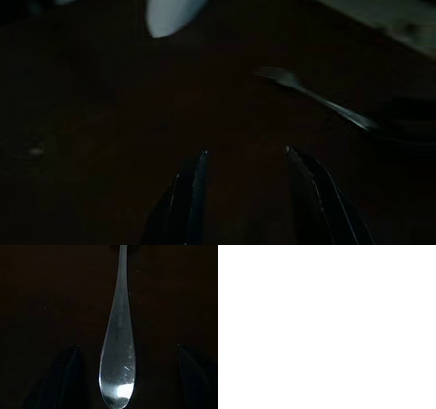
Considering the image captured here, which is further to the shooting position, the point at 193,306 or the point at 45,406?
the point at 193,306

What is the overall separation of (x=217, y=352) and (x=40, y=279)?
0.101 meters

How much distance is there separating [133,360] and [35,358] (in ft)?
0.148

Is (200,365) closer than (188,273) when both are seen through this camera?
Yes

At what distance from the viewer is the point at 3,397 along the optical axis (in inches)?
4.09

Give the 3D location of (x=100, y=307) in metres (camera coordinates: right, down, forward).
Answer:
(-0.005, -0.010, 0.125)

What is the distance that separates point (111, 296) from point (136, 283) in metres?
0.016

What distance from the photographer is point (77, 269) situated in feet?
0.457

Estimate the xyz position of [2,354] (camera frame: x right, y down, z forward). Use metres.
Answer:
(-0.051, 0.013, 0.115)

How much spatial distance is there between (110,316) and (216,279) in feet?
0.211

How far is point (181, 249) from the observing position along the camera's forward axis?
5.72 inches

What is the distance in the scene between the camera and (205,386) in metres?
0.082

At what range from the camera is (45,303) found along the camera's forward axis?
12.9 cm

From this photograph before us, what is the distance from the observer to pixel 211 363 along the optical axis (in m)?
0.088

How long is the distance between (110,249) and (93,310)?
0.149 ft

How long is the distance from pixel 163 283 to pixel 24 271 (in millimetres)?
81

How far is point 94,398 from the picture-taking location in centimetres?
10.0

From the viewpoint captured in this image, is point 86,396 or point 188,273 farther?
point 188,273

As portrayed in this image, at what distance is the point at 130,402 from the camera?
4.02 inches

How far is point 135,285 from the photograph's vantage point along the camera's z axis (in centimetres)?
13.2

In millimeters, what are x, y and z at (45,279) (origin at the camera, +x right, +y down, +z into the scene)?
(-37, -28, 137)
